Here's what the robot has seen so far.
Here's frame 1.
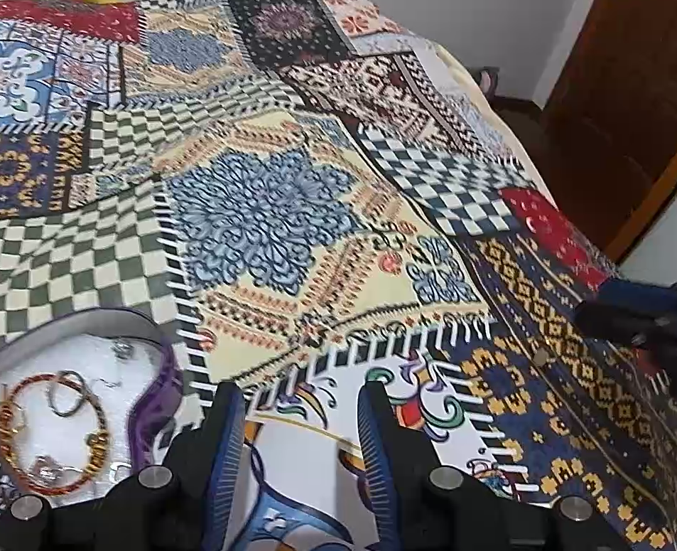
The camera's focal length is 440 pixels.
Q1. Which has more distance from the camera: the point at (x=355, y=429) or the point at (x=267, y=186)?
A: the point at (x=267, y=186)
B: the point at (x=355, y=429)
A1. A: the point at (x=267, y=186)

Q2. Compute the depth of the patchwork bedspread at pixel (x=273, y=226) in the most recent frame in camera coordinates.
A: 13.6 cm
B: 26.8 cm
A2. B: 26.8 cm

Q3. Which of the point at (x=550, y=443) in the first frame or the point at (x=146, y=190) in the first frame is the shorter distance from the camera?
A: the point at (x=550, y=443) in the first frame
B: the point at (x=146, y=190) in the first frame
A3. A: the point at (x=550, y=443) in the first frame

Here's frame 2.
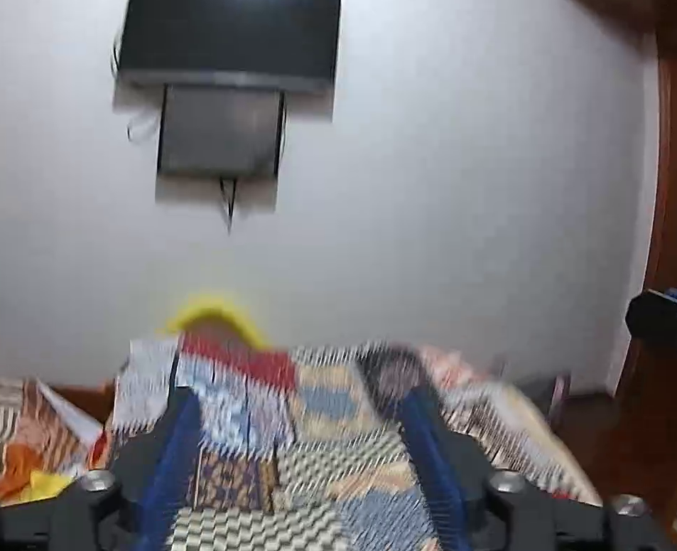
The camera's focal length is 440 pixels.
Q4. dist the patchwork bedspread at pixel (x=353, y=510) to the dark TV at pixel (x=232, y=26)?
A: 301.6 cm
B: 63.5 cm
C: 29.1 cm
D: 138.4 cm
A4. D: 138.4 cm

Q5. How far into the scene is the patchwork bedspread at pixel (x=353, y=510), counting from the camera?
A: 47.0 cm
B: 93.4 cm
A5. A: 47.0 cm

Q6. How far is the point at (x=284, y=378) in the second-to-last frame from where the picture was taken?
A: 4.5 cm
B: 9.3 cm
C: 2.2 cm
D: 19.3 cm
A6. D: 19.3 cm

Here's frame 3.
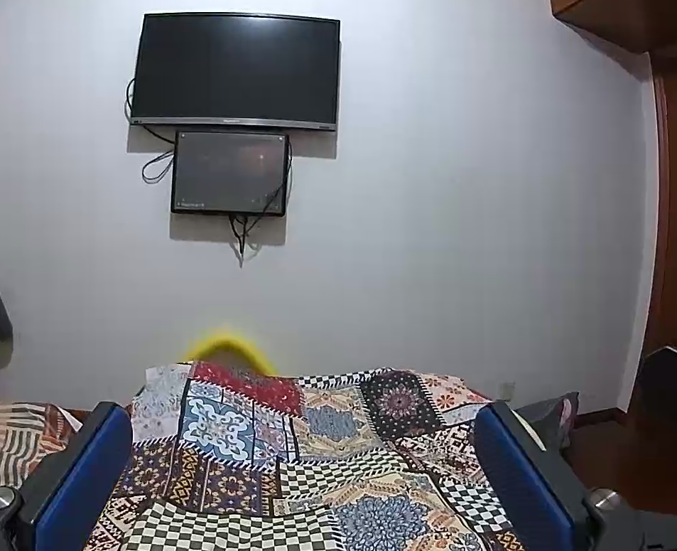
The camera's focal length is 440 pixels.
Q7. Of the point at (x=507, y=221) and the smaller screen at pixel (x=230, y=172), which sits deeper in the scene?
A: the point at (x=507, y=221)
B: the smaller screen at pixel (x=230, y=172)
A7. A: the point at (x=507, y=221)

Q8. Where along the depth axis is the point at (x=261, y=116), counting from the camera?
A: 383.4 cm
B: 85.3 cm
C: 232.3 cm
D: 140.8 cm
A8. D: 140.8 cm

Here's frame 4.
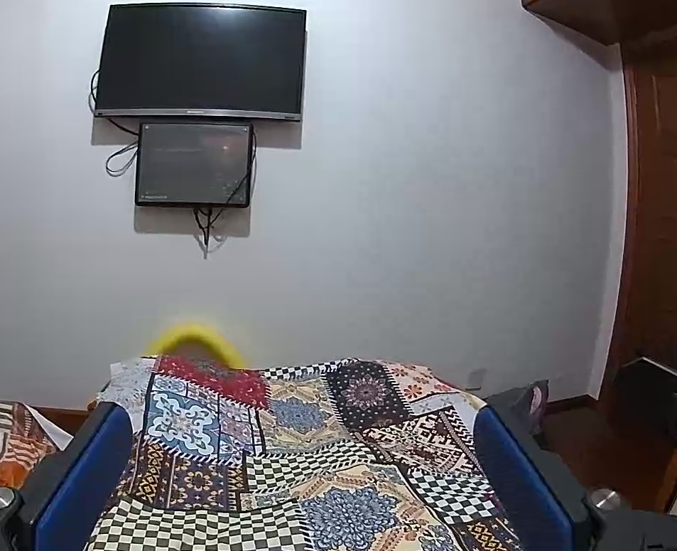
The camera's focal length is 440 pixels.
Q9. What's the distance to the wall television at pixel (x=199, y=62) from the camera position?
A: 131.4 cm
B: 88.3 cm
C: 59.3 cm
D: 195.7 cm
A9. A: 131.4 cm

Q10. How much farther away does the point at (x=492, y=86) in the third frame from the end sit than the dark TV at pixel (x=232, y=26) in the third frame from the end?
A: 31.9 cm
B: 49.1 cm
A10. A: 31.9 cm

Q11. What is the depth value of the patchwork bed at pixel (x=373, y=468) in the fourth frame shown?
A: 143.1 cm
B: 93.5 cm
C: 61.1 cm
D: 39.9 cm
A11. C: 61.1 cm

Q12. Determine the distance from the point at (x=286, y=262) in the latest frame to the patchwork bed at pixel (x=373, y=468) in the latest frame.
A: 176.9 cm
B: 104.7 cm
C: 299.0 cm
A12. B: 104.7 cm

